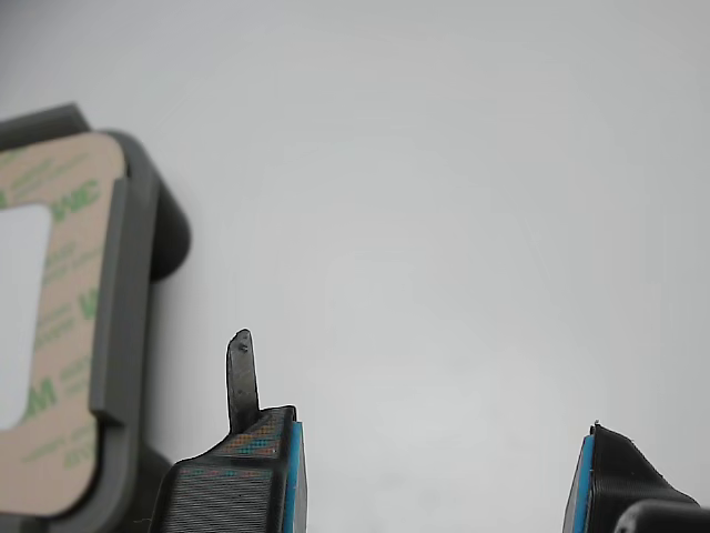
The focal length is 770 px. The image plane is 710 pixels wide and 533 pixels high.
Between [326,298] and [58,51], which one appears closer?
[326,298]

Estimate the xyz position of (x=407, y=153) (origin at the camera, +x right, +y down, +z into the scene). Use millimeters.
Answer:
(18, -57, 334)

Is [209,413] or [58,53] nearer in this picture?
[209,413]

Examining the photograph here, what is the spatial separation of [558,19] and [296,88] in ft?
0.45

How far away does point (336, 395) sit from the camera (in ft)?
0.96

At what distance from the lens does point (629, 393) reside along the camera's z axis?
0.27m

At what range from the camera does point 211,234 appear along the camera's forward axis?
1.089 ft

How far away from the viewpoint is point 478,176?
0.33 m

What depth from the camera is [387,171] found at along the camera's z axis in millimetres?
332

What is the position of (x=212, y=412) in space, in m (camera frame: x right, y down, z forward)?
(-0.062, 0.051, 0.298)

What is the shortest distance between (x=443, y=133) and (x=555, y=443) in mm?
146

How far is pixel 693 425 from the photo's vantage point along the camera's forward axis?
0.26m

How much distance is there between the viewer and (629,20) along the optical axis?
0.35 metres

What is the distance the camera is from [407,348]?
0.30 m

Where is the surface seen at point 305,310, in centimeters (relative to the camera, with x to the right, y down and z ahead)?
(-2.5, 1.1, 30.9)

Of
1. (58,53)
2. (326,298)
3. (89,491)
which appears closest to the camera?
(89,491)

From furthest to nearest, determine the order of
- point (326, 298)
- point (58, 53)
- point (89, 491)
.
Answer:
1. point (58, 53)
2. point (326, 298)
3. point (89, 491)

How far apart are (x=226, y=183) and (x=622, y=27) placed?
21.3 centimetres

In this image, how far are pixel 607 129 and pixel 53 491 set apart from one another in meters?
0.28

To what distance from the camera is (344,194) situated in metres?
0.33

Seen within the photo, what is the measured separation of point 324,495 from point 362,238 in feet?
0.35

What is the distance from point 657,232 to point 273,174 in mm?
171

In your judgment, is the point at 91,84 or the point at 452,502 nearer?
the point at 452,502
